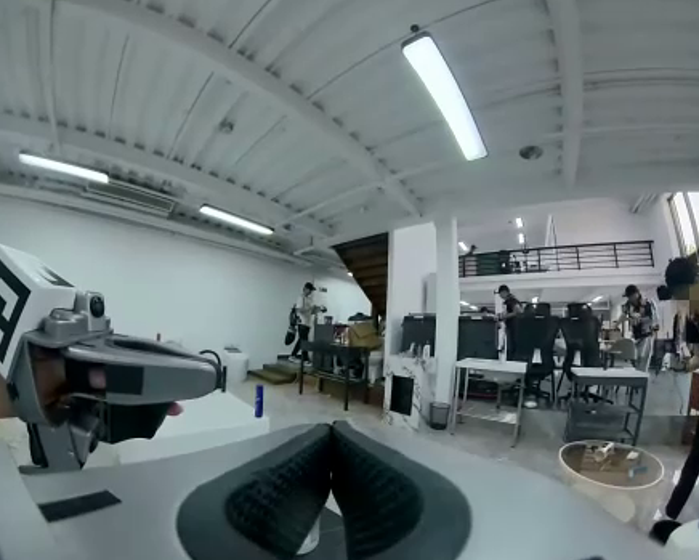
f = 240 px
Query: what is distance of point (300, 114) to the camera
Use feet. Reply in plain English.
Result: Relative to the camera, point (300, 114) sits at a depth of 6 feet.
Query: Estimate how far from the lens point (420, 419) is. Use feet. Reply in plain English.
Result: Point (420, 419) sits 8 feet from the camera.
Query: Distance of point (542, 385) from the lens, in feet? Reply in plain English.
Result: The distance from the camera to point (542, 385) comes out to 9 feet.
